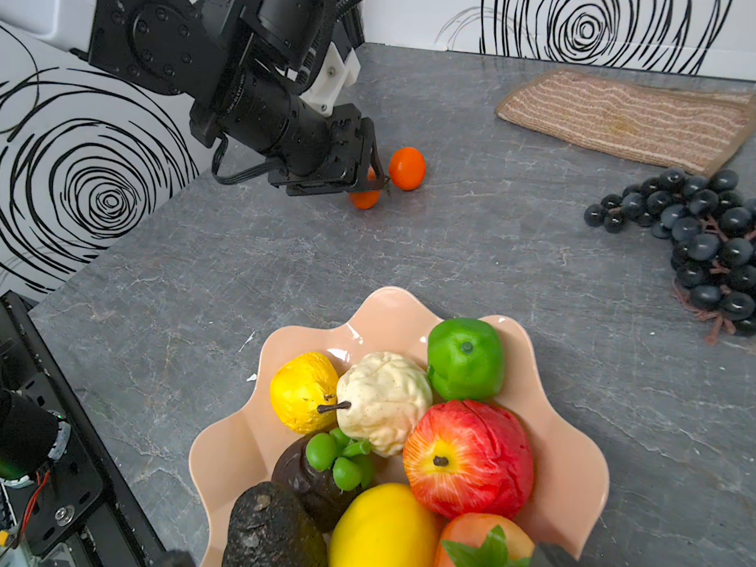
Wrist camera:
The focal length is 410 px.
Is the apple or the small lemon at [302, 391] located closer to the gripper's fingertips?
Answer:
The apple.
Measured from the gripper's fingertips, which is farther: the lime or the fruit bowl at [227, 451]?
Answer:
The fruit bowl.
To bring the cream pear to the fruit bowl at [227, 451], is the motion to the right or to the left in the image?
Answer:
Left.
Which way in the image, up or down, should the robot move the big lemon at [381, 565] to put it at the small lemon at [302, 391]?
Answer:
Up.
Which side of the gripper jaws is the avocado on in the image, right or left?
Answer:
Left.
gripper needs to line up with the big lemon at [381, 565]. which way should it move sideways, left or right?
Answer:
Right.
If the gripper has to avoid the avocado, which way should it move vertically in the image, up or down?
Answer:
Up.
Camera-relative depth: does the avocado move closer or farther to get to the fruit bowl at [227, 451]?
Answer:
Farther.
